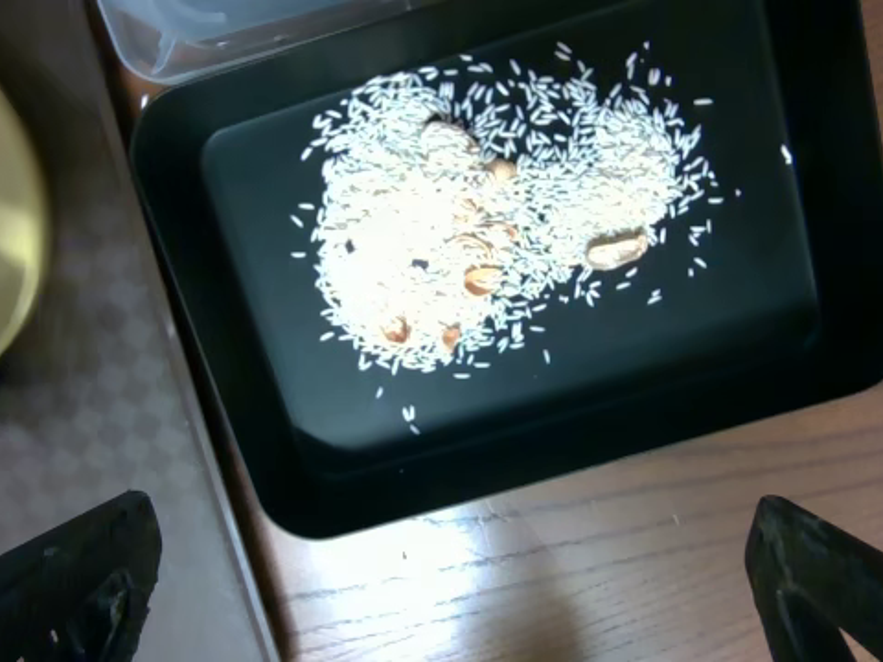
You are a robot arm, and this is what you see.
Relative to the jaws, the side-to-side position of the black tray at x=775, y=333 is 5.9 inches to the right.
The remaining forward travel before the fingers are even with the black tray is 6.9 inches.
